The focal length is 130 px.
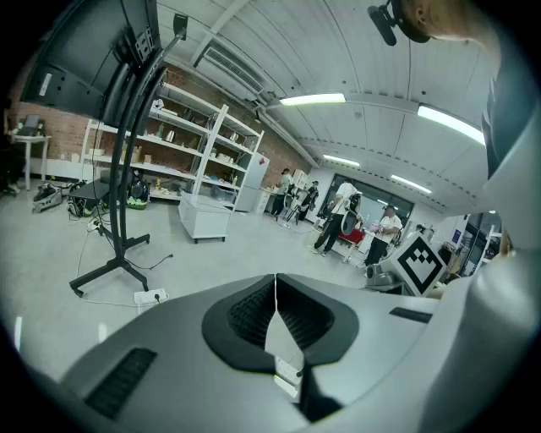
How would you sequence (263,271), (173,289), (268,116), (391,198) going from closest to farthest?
(173,289), (263,271), (268,116), (391,198)

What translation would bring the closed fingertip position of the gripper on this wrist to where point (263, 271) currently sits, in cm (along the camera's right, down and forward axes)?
(-11.8, 64.1, 129.0)

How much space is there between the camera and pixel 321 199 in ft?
18.280

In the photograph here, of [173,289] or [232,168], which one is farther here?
[232,168]

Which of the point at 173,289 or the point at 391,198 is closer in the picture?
the point at 173,289

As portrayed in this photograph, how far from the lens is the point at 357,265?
104.80 inches

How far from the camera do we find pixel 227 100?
7.470 feet

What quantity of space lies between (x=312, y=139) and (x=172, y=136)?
4.078m

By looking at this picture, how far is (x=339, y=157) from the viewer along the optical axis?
3771mm

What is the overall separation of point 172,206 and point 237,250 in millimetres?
1507

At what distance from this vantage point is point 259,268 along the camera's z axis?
4.689 ft

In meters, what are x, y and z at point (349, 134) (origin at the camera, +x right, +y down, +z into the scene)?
(1.971, -1.995, 2.698)

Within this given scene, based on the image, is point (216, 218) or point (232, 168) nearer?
point (216, 218)

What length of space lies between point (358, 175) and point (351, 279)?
4.548 m

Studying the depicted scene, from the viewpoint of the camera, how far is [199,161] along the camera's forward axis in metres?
2.515

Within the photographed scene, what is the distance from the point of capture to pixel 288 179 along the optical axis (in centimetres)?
371.9

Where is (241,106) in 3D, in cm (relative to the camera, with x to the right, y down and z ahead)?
(-77.5, -259.8, 257.1)

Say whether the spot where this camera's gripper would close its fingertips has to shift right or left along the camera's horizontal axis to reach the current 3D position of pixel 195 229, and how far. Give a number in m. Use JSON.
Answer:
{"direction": "left", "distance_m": 0.900}

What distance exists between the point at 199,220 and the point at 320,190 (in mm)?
5357

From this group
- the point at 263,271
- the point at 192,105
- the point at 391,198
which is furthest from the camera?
the point at 391,198

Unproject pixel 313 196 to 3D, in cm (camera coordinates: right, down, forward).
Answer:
(155.1, -60.5, 475.9)

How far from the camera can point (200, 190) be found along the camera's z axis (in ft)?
9.159

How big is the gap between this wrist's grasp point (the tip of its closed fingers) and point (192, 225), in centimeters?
158.7

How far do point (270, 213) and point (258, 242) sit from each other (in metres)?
2.369

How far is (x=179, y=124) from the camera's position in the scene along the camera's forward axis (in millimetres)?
1798

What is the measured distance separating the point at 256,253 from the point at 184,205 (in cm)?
126.2

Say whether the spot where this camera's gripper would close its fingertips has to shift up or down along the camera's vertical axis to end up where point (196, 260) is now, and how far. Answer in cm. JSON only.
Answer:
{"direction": "down", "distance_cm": 43.0}
